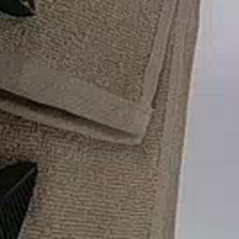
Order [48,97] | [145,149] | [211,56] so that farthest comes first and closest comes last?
1. [211,56]
2. [145,149]
3. [48,97]

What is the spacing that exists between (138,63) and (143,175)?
63 mm

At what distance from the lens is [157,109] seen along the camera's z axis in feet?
0.732

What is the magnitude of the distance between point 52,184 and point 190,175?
8.5 cm

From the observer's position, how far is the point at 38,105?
194 mm

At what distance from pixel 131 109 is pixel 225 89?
0.083m

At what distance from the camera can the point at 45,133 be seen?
0.200 metres

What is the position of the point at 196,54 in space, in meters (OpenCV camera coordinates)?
(0.052, -0.043, 0.251)

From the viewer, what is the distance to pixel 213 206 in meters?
0.242

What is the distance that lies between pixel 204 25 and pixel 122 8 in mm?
67

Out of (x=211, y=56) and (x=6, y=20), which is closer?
(x=6, y=20)

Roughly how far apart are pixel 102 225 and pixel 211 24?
0.149 metres

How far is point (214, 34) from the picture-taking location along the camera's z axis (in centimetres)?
25.8

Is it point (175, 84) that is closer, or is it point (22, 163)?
point (22, 163)

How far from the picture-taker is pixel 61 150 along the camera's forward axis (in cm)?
20.2

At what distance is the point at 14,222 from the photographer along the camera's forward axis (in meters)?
0.170

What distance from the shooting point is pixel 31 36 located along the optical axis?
0.651ft

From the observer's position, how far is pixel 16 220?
0.560ft

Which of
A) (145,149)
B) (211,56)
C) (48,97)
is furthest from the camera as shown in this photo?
(211,56)

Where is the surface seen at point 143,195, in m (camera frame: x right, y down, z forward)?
(0.014, 0.041, 0.217)

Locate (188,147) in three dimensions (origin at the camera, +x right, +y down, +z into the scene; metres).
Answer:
(0.043, 0.017, 0.241)

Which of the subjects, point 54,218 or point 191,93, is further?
point 191,93

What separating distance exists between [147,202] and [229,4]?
15.1cm
